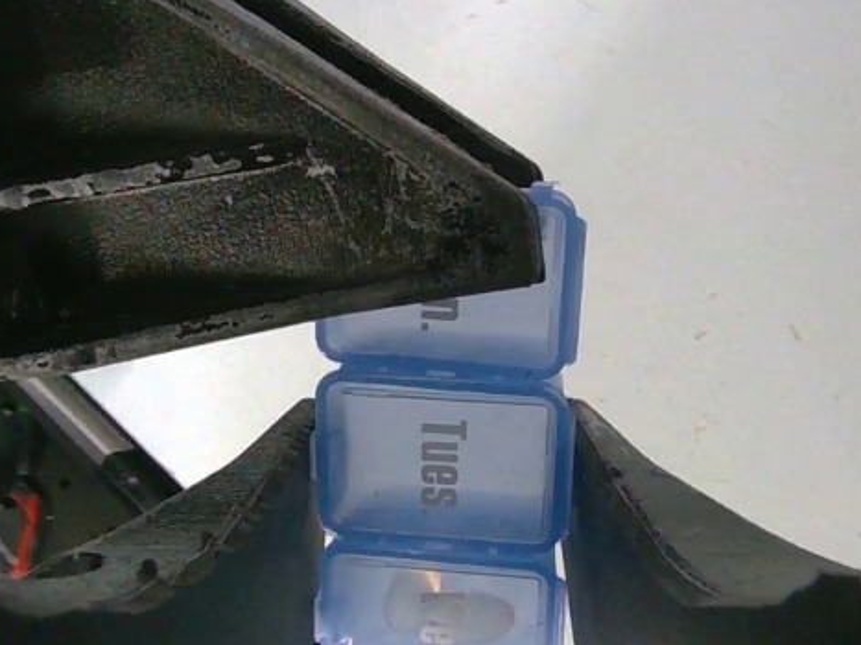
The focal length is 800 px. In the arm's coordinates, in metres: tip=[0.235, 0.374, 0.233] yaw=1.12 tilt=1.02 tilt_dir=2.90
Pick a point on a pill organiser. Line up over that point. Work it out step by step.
Pill organiser: pixel (437, 625)
Going straight down, the gripper lands at: (444, 416)
Error right in the picture ≈ 0.006 m
Error up in the picture ≈ -0.034 m
Picture right, in the arm's axes = (cos(yaw), sin(yaw)) = (cos(1.12), sin(1.12)) = (0.436, 0.900)
Picture up, in the arm's axes = (-sin(yaw), cos(yaw)) = (-0.900, 0.436)
Move = error right · picture right + error up · picture up = 0.006 · (0.436, 0.900) + (-0.034) · (-0.900, 0.436) = (0.033, -0.009) m
Goal = tip + move = (0.235, 0.374) + (0.033, -0.009) = (0.268, 0.365) m
Distance to move = √(0.033² + (-0.009)²) = 0.034 m
Lined up before moving (within 0.02 m)? 0.034 ≥ 0.02, so no
